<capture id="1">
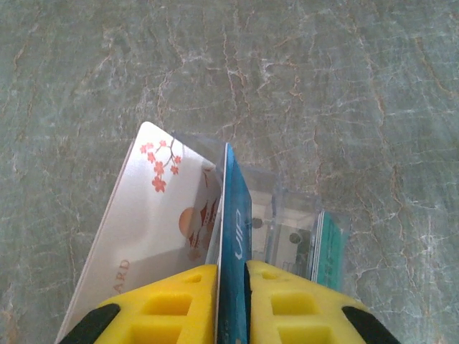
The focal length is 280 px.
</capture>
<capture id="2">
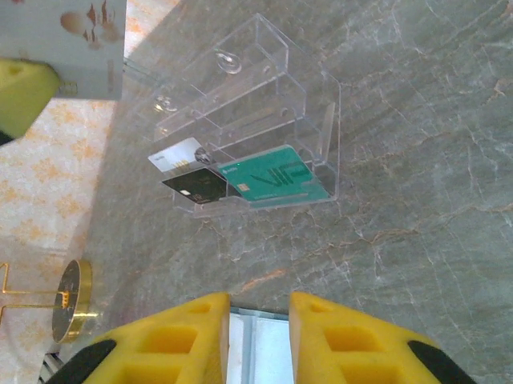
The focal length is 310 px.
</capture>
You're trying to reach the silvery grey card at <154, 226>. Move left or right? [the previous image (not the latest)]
left

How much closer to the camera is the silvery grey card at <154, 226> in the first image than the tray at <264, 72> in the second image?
0.122 m

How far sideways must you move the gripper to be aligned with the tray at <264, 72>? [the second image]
right by 0.003 m

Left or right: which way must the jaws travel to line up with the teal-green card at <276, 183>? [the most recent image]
right

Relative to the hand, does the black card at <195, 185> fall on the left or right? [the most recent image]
left

